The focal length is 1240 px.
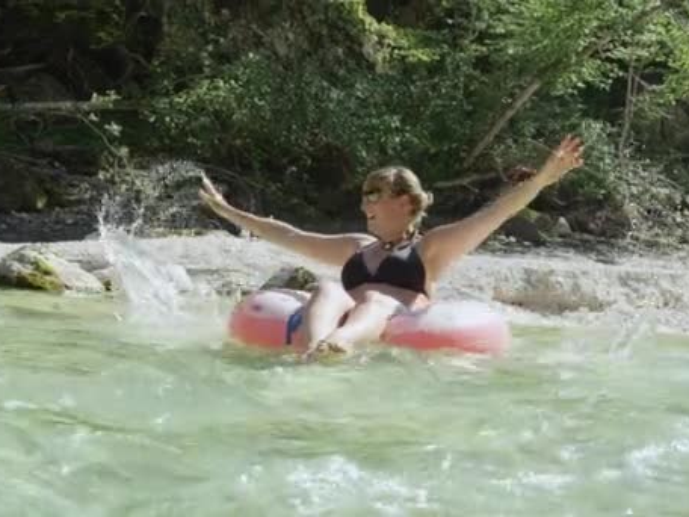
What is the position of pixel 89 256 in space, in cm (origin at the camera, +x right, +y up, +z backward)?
(-198, 2, -963)

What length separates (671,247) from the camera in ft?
44.1

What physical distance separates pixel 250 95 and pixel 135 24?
2.66 m

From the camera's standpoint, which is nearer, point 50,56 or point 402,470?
point 402,470

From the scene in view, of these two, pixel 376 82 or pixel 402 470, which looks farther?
pixel 376 82

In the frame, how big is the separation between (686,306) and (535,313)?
1.27 m

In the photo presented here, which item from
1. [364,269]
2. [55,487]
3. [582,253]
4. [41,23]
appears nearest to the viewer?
[55,487]

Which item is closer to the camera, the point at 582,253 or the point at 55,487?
the point at 55,487

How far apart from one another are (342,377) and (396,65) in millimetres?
9368

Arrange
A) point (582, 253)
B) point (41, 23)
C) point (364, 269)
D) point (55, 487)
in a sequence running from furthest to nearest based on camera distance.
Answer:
point (41, 23) > point (582, 253) > point (364, 269) > point (55, 487)

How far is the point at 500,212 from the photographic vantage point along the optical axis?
18.4ft

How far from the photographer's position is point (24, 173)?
14.0 m

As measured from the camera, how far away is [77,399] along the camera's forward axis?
4.23 metres

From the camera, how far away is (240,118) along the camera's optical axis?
517 inches

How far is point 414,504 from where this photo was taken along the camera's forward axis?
10.0 feet

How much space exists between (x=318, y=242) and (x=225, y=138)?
7712mm

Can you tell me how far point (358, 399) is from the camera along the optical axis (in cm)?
457

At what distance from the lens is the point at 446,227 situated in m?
5.74

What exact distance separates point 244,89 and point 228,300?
4998 mm

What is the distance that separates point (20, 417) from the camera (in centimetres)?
381

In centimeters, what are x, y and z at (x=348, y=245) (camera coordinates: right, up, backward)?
(2, 6, -613)

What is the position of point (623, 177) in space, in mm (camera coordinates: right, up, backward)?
(3038, 881, -13620)

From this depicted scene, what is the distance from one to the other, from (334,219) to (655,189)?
11.7 ft
